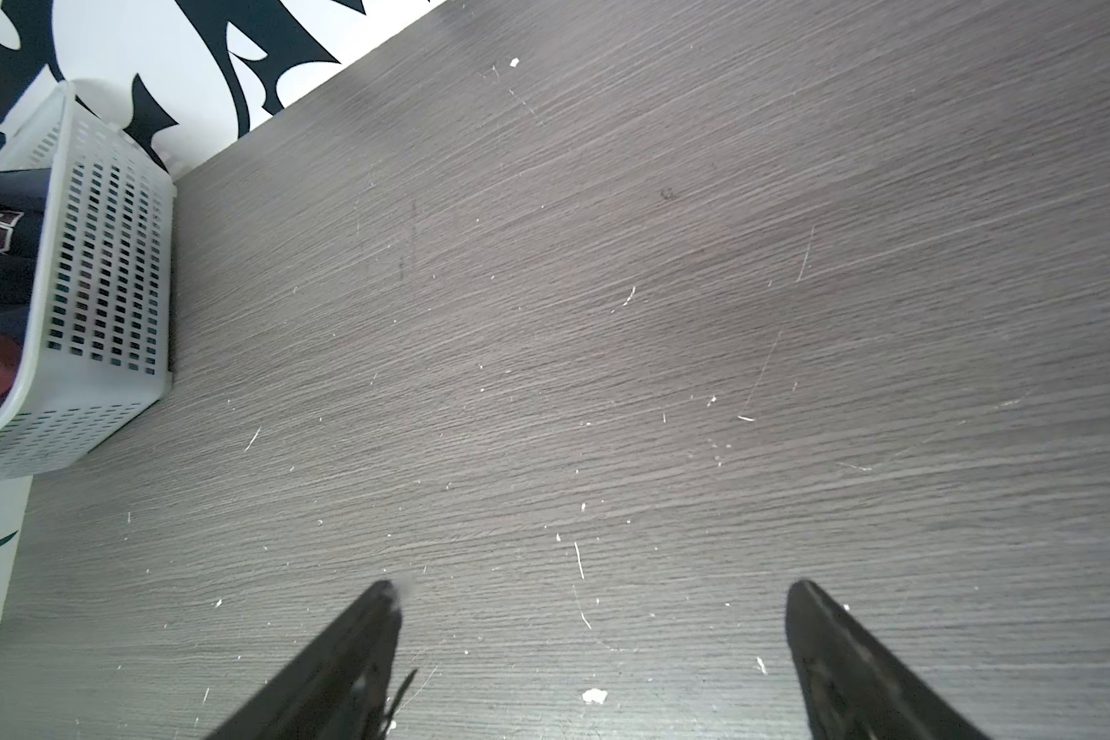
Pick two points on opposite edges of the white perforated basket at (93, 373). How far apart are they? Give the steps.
True size ≈ 33.3 cm
Edge pixels: (83, 107), (83, 454)
Size in the image = 454 − 107 = 347 px
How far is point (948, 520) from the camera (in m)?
0.17
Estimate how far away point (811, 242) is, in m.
0.22
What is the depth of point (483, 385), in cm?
28.1
